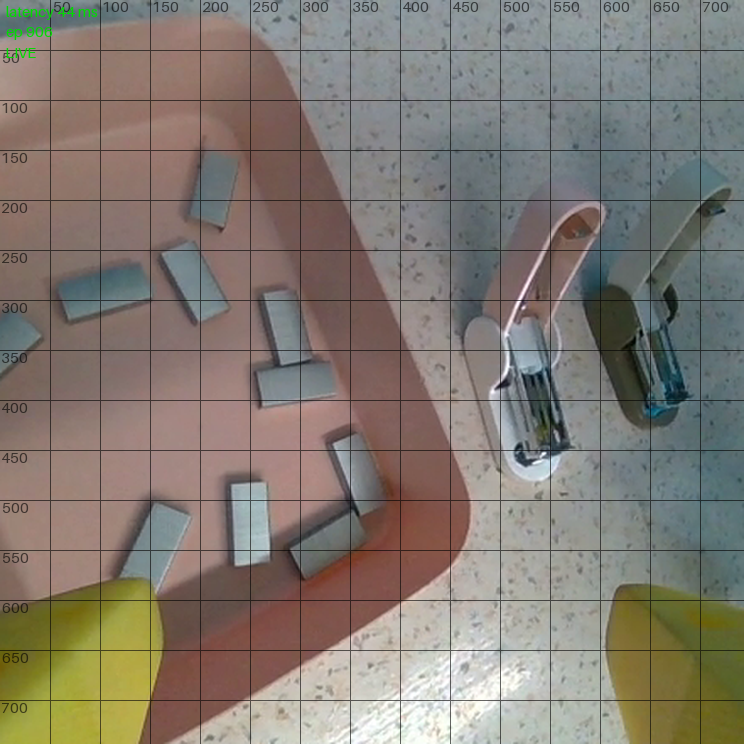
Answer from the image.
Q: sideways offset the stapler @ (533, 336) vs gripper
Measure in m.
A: Just about 0.056 metres right.
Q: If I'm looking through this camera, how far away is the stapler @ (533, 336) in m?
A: Looks like 0.245 metres.
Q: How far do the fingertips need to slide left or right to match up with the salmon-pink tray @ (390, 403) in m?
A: Should be 0.002 metres right.
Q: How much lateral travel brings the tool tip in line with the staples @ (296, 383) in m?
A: Maybe 0.030 metres left.
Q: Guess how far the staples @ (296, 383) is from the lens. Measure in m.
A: Maybe 0.222 metres.
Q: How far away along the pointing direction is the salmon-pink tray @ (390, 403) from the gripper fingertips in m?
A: Looks like 0.119 metres.
